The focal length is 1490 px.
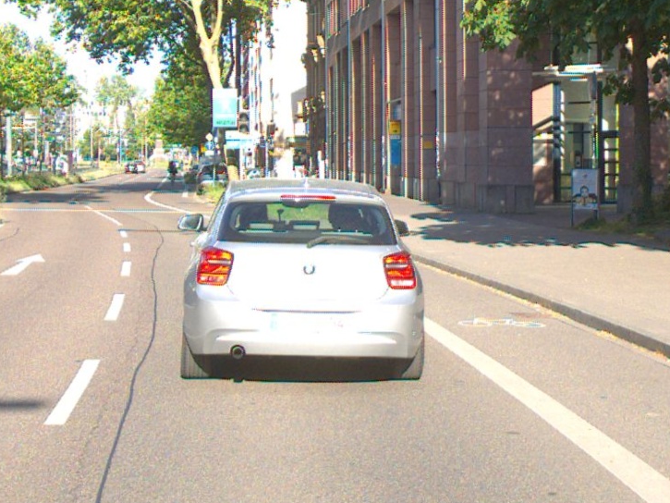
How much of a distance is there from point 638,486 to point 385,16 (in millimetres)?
56912

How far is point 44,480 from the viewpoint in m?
7.50

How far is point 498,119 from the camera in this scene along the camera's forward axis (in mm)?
40839

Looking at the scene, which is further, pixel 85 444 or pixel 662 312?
pixel 662 312

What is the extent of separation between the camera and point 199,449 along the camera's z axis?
27.1 feet

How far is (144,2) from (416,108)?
2130cm

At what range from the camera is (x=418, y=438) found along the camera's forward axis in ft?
28.4

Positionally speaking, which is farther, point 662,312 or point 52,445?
point 662,312

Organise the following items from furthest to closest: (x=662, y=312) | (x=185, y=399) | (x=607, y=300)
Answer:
1. (x=607, y=300)
2. (x=662, y=312)
3. (x=185, y=399)

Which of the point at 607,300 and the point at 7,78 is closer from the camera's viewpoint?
the point at 607,300

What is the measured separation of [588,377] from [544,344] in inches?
80.8

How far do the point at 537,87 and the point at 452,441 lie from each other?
4054 cm

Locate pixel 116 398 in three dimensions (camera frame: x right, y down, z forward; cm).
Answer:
(-145, 93, 1000)

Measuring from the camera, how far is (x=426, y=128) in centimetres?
5387

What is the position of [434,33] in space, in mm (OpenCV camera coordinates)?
(3620, -7537, 53781)

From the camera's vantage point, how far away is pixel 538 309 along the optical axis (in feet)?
54.7

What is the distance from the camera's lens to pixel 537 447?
8326mm

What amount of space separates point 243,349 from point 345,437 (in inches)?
40.4

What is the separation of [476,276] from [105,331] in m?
8.48

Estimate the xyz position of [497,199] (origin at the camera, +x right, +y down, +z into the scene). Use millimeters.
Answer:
(4473, -1366, 40960)

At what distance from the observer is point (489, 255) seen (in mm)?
24005

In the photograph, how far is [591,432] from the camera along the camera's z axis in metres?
8.83

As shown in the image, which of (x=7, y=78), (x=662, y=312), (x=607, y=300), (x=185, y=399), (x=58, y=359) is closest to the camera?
(x=185, y=399)
